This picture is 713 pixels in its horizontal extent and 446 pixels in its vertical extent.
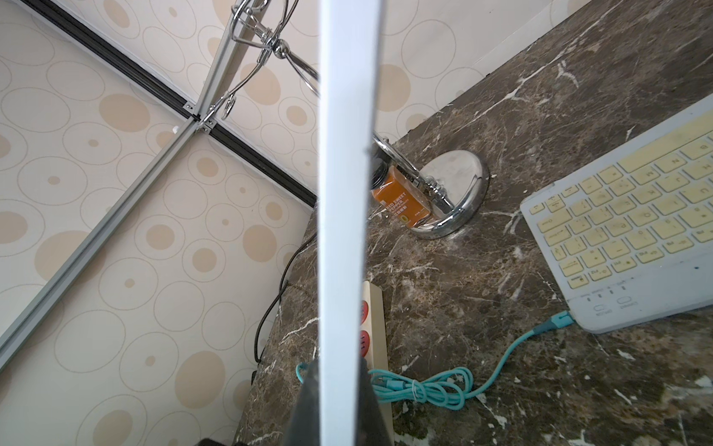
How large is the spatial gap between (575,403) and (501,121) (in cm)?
35.4

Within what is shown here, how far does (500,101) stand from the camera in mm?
477

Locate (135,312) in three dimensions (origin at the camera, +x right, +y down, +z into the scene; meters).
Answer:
(-0.472, 0.176, 0.579)

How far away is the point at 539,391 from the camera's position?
0.255 metres

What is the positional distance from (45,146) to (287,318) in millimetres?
625

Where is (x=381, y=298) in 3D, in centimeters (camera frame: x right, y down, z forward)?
(3.6, 10.7, 44.9)

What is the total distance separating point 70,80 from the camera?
1.999 ft

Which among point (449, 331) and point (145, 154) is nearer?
point (449, 331)

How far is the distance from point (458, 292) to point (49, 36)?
1013 millimetres

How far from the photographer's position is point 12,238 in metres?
0.485

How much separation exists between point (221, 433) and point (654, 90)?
88.2 cm

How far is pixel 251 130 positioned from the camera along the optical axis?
807 millimetres

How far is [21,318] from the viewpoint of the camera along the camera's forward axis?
456 millimetres

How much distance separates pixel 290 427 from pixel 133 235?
736 millimetres

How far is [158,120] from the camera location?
0.720 meters

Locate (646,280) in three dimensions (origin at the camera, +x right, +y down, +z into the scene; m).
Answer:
(0.219, 0.040, 0.235)

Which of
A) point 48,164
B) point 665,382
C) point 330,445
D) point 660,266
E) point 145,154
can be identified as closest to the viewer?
point 330,445

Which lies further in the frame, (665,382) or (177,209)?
(177,209)

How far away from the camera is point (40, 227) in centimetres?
51.3

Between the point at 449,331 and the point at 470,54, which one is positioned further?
the point at 470,54

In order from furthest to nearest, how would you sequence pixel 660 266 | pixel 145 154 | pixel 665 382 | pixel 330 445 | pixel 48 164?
pixel 145 154, pixel 48 164, pixel 660 266, pixel 665 382, pixel 330 445

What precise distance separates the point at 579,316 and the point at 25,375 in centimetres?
79.7

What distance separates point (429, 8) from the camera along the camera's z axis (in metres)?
0.514
